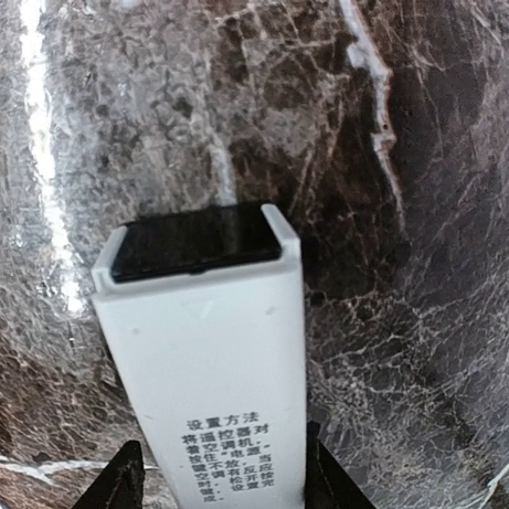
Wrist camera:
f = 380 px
To point right at the remote, I need to shift 2 mm left and 53 mm up.
